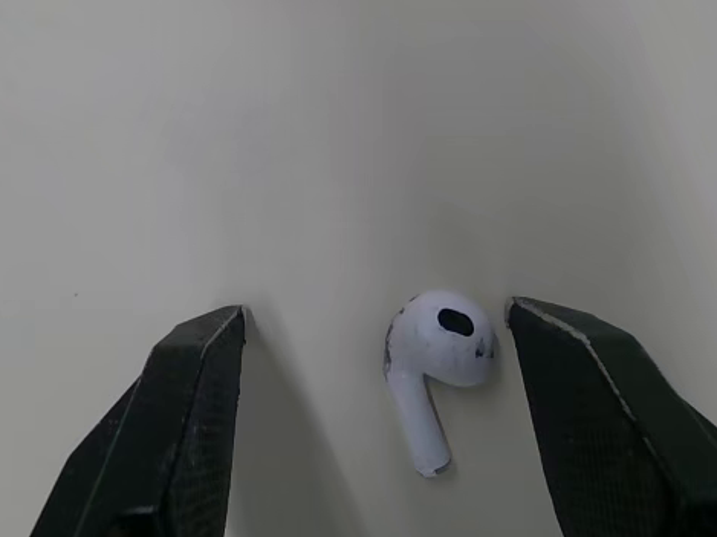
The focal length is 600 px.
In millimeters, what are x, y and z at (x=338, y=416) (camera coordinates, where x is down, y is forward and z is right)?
(25, 102, -4)

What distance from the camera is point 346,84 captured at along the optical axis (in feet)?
0.337

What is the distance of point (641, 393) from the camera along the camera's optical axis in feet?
0.228

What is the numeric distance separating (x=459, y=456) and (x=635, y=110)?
2.65 inches

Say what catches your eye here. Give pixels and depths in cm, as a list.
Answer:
- white earbud [436, 357]: 9.8 cm

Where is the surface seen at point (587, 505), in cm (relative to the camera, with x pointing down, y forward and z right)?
(3.0, 7.6, 2.9)

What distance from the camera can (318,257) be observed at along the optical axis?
103mm

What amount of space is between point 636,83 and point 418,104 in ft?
0.127

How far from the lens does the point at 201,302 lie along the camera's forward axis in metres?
0.102

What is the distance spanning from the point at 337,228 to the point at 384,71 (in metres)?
0.028

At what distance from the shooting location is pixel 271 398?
102mm

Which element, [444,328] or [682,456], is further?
[444,328]

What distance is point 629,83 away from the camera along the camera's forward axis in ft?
0.347

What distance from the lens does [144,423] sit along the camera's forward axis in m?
0.067

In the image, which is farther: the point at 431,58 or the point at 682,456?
the point at 431,58

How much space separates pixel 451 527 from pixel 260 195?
0.214ft

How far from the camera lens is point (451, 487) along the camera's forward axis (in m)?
0.102
